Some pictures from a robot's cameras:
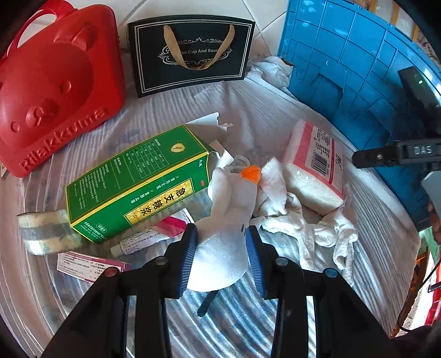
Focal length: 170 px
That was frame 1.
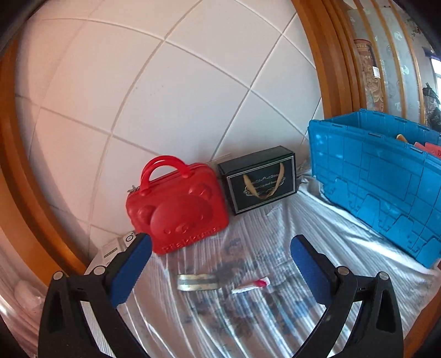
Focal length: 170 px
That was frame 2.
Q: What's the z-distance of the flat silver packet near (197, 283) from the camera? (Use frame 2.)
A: 0.360 metres
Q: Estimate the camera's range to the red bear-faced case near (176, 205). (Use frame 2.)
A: 0.449 metres
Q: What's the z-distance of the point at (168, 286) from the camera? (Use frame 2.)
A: 0.413 metres
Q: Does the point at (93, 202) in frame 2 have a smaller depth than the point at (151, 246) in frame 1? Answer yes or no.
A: No
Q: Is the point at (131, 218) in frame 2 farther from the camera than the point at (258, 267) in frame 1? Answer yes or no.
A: Yes
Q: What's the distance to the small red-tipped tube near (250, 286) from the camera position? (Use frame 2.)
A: 0.360 metres
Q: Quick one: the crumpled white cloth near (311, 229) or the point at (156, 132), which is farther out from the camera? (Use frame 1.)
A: The point at (156, 132)
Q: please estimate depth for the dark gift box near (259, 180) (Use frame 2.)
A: 0.576 metres
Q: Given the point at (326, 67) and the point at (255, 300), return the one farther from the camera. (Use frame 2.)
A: The point at (326, 67)
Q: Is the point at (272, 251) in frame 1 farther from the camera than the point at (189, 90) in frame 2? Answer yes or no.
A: No
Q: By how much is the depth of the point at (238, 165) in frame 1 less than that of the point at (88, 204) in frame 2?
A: 0.349 metres
